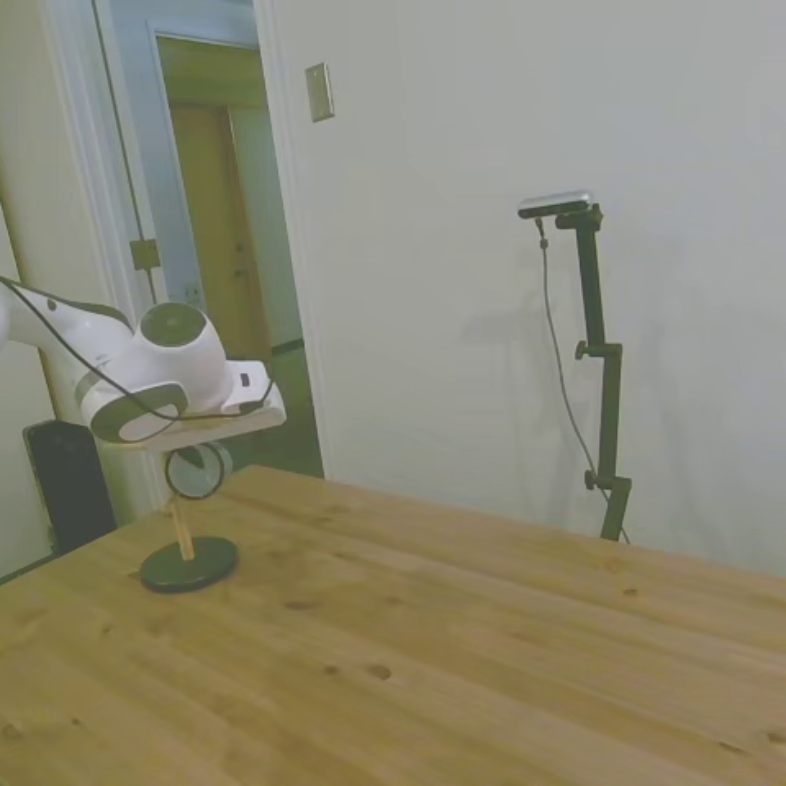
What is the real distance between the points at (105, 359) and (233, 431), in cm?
23.3
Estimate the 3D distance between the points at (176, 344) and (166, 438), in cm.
22.4
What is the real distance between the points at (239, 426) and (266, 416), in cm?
4.0
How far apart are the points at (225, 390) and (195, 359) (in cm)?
9.3
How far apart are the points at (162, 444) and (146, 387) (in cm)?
19.9
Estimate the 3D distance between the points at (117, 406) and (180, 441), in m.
0.203
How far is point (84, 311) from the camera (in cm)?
74.5
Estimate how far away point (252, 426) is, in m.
0.905
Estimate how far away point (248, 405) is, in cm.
82.7
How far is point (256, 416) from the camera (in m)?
0.886
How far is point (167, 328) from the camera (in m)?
0.700
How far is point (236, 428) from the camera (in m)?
0.898
